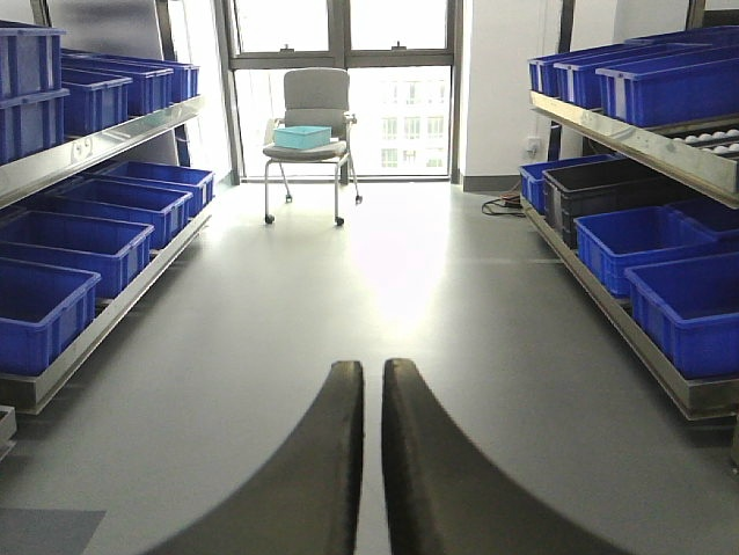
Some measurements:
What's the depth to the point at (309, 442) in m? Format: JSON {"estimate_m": 0.08}
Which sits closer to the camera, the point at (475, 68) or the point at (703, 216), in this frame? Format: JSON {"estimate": "point at (703, 216)"}
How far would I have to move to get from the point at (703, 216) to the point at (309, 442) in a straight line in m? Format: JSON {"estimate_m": 2.25}
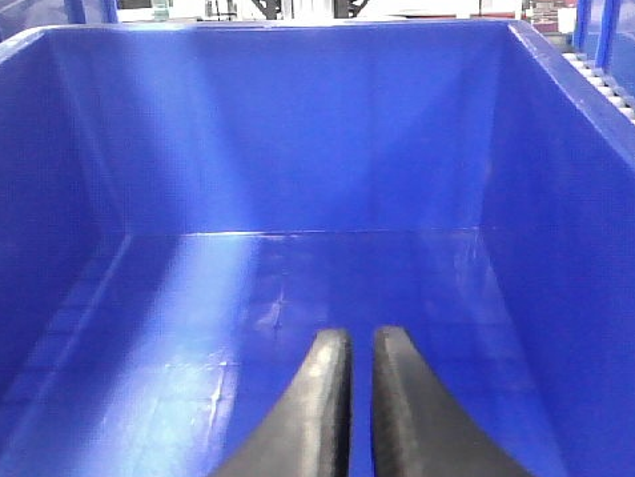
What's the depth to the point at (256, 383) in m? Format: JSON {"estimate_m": 0.39}
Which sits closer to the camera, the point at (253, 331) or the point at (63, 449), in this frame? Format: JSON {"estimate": "point at (63, 449)"}
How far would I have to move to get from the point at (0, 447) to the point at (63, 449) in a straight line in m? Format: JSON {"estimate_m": 0.03}
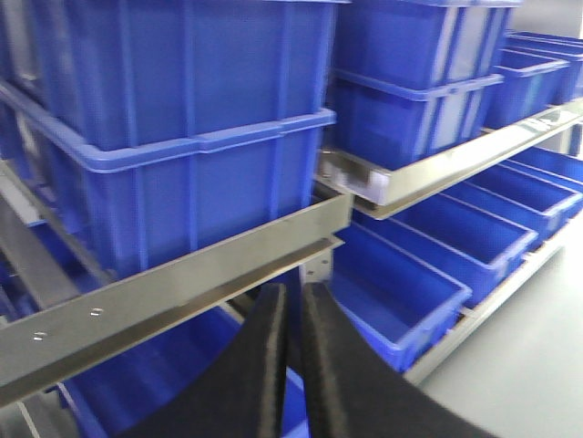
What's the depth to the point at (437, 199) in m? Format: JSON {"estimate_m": 1.75}
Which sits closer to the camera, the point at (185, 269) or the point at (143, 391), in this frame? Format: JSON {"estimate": "point at (185, 269)"}
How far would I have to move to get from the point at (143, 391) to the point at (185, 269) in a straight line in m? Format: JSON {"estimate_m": 0.59}
